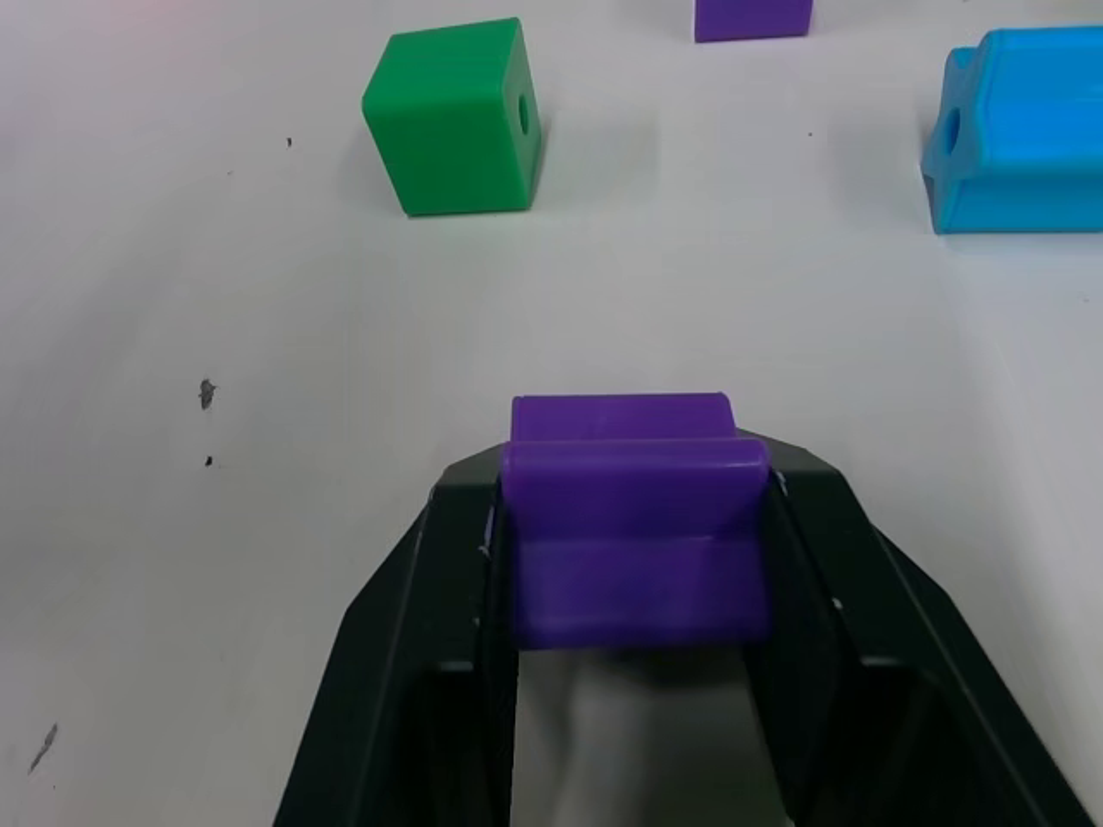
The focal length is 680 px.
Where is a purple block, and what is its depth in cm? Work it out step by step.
Position in the image: (635, 536)
Edge pixels: (635, 396), (640, 645)
Size in pixels = √((640 - 635)² + (645 - 396)²) = 249 px
Physical size ≈ 3.1 cm
Distance = focal length × physical size / size in pixels = 680 × 3.1 / 249 = 8.5 cm
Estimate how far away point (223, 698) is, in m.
0.098
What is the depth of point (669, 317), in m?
0.127
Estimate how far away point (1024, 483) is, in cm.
9.8
